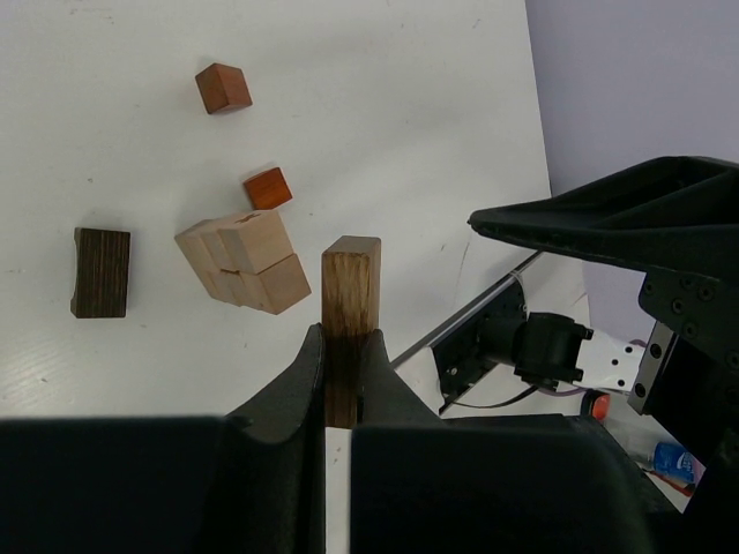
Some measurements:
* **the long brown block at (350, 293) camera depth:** 5.3 inches.
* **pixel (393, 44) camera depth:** 18.8 inches.
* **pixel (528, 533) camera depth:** 1.2 inches.
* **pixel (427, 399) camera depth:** 22.2 inches.
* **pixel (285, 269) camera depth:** 11.3 inches.
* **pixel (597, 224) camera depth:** 5.3 inches.
